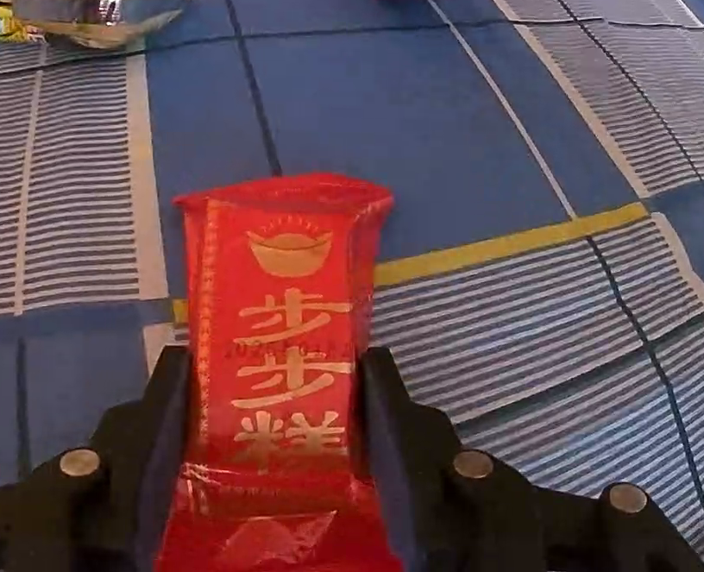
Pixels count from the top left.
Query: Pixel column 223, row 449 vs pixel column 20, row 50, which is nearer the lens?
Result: Pixel column 223, row 449
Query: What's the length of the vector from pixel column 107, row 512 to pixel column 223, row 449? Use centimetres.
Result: Approx. 3.8 cm
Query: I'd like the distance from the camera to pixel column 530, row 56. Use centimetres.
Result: Approx. 20.7 cm
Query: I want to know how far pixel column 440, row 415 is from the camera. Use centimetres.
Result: Approx. 9.6 cm
